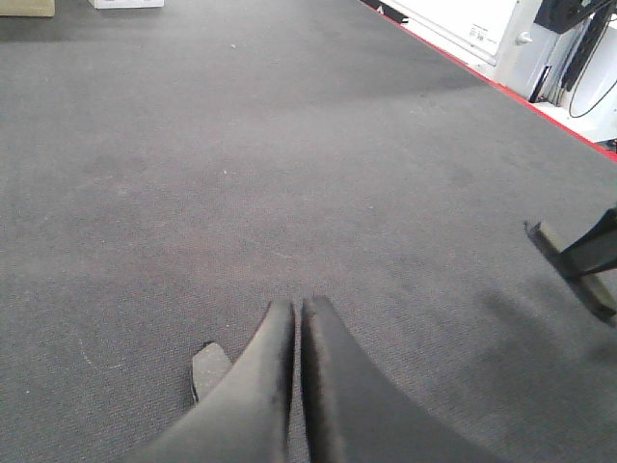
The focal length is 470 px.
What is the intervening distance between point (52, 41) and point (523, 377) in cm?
83.2

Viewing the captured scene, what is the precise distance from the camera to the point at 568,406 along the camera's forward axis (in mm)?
386

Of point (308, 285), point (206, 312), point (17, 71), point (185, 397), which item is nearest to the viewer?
point (185, 397)

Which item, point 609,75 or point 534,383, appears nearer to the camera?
point 534,383

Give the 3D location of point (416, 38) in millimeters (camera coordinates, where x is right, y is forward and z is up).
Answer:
(277, 1110, 398)

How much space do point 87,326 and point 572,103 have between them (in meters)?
1.607

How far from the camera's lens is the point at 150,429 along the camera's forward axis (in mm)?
291

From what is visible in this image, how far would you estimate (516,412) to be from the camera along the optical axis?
1.230ft

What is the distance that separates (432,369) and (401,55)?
0.766 m

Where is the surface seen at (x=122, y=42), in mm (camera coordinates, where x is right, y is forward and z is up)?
(-305, 837, 291)

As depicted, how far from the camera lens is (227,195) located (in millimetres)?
492

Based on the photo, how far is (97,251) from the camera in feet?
1.321

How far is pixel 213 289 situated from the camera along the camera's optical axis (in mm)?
388

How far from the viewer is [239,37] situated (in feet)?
3.095

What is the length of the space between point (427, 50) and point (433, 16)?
4.86 inches

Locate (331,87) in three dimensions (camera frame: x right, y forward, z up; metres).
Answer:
(0.058, 0.822, 0.211)

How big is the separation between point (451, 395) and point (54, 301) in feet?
1.027

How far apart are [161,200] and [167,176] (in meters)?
0.040

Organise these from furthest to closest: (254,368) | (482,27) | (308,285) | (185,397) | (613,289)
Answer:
(482,27) → (613,289) → (308,285) → (185,397) → (254,368)

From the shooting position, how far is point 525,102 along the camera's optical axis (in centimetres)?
88.2

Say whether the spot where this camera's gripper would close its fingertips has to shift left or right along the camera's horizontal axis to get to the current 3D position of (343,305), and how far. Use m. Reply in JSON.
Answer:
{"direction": "right", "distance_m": 0.038}

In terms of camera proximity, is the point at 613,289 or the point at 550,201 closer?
the point at 613,289

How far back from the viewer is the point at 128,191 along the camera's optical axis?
1.522ft

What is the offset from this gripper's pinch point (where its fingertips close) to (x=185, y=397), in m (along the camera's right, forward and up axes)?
(-0.072, 0.188, -0.091)

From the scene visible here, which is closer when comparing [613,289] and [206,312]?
[206,312]

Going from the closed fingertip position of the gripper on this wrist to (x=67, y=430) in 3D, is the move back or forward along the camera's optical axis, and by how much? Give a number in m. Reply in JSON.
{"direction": "forward", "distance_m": 0.161}

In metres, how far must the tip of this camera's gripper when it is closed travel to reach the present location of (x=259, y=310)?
0.264
